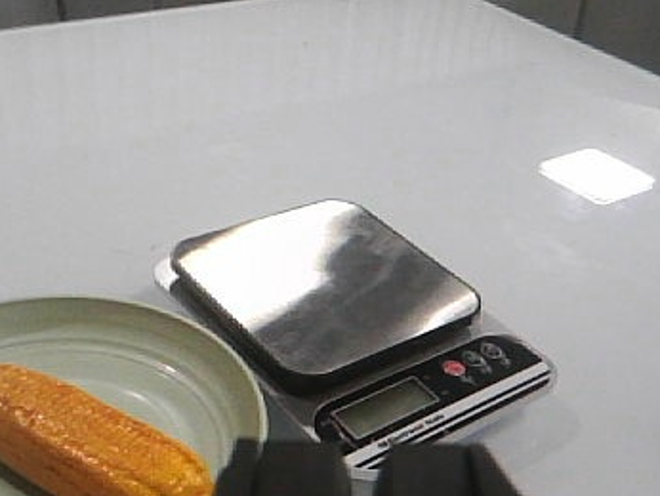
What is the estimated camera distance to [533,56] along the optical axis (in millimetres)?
984

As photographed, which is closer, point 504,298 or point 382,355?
point 382,355

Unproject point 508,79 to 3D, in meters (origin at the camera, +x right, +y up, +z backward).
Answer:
(0.175, 0.165, -0.920)

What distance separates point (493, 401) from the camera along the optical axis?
0.472 meters

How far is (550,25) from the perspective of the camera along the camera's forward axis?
3.767ft

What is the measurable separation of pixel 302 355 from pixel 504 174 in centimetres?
34.0

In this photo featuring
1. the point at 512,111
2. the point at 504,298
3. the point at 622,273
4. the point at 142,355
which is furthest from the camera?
the point at 512,111

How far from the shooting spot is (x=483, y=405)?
469mm

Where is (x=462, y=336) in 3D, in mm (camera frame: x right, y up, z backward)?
(74, -49, -514)

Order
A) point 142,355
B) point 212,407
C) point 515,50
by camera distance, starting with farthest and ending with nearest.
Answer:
point 515,50 > point 142,355 > point 212,407

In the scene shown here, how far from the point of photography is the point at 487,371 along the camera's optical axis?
492 millimetres

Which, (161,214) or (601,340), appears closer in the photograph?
(601,340)

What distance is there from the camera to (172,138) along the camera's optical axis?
748 mm

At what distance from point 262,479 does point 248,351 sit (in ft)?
1.249

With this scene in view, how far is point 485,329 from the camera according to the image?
0.524 metres

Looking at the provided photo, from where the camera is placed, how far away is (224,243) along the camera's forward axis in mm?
548

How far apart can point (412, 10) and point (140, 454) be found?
0.793 meters

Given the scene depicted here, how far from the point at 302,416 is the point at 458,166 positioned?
1.168ft

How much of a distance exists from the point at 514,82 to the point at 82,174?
440 mm

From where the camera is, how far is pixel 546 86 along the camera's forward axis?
91.5 cm

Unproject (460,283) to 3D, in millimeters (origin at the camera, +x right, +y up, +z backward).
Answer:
(75, -20, -535)

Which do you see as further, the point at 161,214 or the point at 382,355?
the point at 161,214

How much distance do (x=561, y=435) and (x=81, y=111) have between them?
47.9 cm
